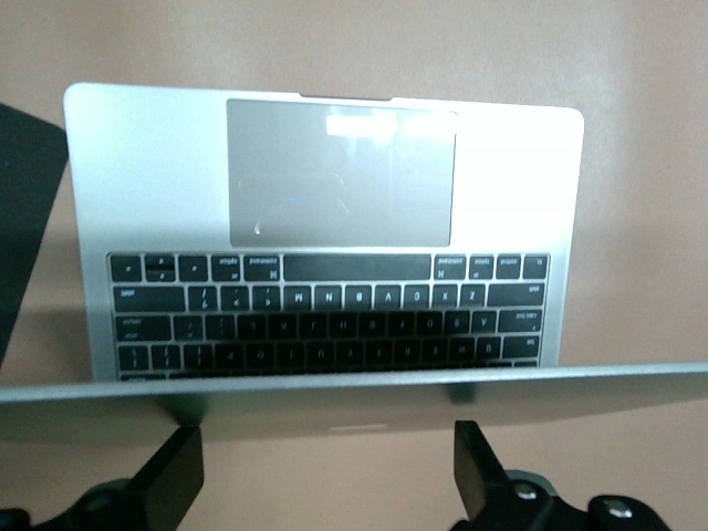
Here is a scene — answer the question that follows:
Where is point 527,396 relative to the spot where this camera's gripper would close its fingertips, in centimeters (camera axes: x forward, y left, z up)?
(0.1, -7.6, 1.3)

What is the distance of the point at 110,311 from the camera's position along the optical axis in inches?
9.91

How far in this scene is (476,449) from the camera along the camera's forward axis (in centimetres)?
12.6

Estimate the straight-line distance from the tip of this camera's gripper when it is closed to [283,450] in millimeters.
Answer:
143

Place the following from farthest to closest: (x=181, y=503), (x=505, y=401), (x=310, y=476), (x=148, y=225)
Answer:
(x=310, y=476)
(x=148, y=225)
(x=505, y=401)
(x=181, y=503)

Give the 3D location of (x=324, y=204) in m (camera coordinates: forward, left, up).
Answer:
(0.258, 0.020, 0.040)

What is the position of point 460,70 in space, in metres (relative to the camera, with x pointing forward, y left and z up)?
(0.260, -0.063, 0.122)

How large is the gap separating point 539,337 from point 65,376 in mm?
306

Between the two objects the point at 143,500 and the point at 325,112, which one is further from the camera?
the point at 325,112

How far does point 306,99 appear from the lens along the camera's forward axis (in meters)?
0.247

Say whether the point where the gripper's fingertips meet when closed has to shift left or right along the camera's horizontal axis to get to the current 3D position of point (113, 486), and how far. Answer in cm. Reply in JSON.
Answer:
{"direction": "left", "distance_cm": 5.6}

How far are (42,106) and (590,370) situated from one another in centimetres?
29.2

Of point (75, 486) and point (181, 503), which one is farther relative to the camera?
point (75, 486)

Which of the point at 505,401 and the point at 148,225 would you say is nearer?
the point at 505,401

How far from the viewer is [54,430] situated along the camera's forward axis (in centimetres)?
16.9

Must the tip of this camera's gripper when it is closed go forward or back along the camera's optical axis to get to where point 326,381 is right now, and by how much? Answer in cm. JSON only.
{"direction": "back", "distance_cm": 4.5}

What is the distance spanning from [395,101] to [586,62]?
0.418 feet

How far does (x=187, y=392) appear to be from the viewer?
0.115 m

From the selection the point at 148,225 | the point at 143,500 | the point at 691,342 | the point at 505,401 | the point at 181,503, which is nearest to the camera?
the point at 143,500

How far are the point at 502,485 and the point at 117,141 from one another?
24.7cm

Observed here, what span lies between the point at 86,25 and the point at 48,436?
0.690ft

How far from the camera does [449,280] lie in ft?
0.909

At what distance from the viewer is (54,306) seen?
253 millimetres

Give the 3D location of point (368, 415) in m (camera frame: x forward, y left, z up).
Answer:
(0.204, -0.005, -0.069)

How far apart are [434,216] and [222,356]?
15.8 cm

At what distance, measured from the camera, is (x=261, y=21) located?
24.0 cm

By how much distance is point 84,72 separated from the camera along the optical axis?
0.233m
